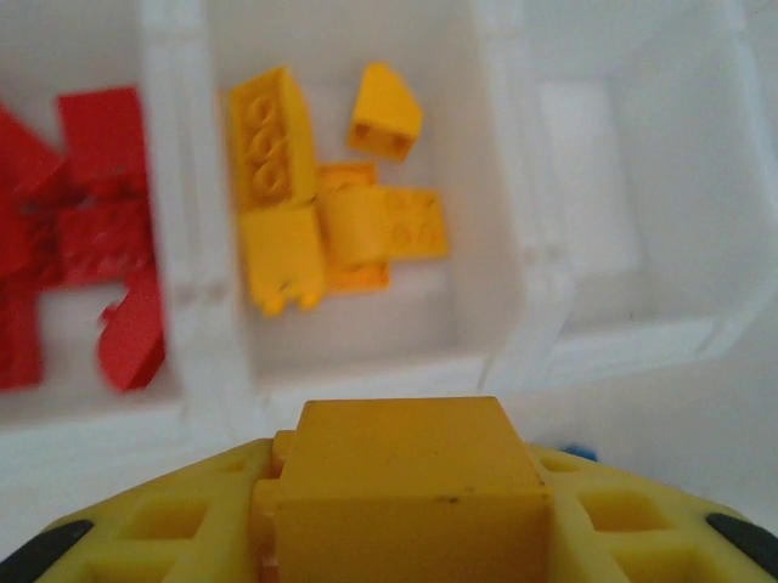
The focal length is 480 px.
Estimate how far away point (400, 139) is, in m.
0.232
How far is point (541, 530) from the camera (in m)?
0.064
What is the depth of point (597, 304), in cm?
26.4
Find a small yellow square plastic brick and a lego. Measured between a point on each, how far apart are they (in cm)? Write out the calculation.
Small yellow square plastic brick: pixel (282, 237), depth ≈ 20.0 cm
Lego: pixel (387, 114), depth ≈ 22.0 cm
Gap in the image plane ≈ 7.3 cm
Depth gap = 22.0 - 20.0 = 2.0 cm
Distance = √(gap in the image plane² + depth gap²) = √(7.3² + 2.0²) = 7.6 cm
